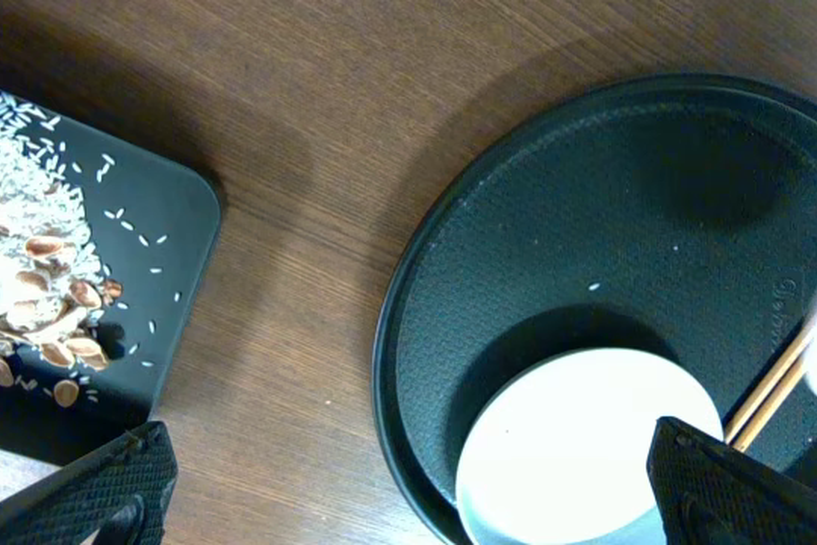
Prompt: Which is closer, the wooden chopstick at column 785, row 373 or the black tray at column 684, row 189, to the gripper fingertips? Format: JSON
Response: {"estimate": "black tray"}

